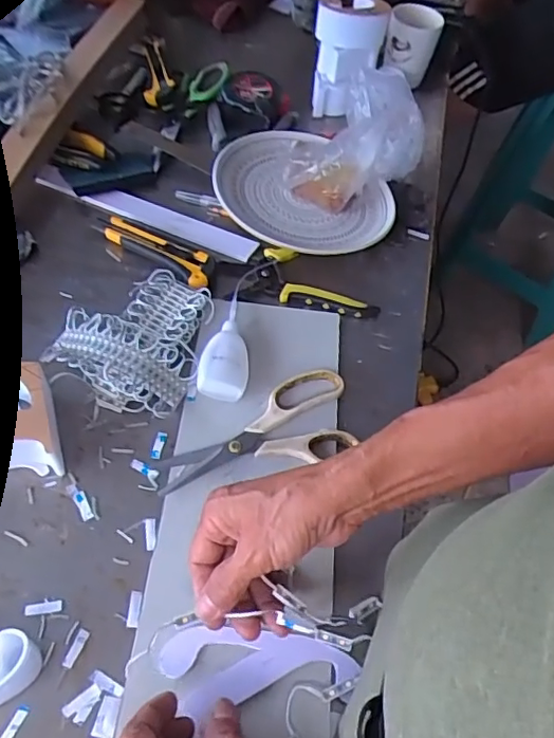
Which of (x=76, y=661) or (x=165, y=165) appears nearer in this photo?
(x=76, y=661)

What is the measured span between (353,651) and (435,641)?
0.199 metres

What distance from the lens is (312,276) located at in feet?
2.038

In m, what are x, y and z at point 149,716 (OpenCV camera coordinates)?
(-0.075, 0.204, 0.348)

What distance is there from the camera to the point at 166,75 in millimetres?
779

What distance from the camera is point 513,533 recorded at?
25.8cm

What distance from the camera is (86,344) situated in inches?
20.73

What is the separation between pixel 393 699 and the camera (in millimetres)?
248

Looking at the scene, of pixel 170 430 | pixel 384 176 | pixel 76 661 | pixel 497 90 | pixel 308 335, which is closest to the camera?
pixel 76 661

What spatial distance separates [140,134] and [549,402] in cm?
59.1

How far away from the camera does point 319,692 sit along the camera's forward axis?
40.2 cm

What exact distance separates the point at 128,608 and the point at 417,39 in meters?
0.802

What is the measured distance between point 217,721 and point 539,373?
288mm

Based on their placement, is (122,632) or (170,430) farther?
(170,430)

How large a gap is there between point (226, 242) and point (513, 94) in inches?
34.29

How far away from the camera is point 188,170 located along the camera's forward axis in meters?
0.710

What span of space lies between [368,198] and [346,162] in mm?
59

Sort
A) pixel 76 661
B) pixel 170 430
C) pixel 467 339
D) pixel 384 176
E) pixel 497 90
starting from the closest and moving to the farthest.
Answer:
pixel 76 661
pixel 170 430
pixel 384 176
pixel 497 90
pixel 467 339

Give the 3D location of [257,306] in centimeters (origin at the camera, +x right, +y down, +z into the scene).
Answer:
(-2.0, -6.4, 60.5)

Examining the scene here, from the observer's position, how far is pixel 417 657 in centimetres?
24.6

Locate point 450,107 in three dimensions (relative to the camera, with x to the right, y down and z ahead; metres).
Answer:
(0.348, -0.524, 1.186)

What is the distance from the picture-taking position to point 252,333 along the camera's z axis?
1.874 feet

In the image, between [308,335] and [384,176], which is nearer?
[308,335]
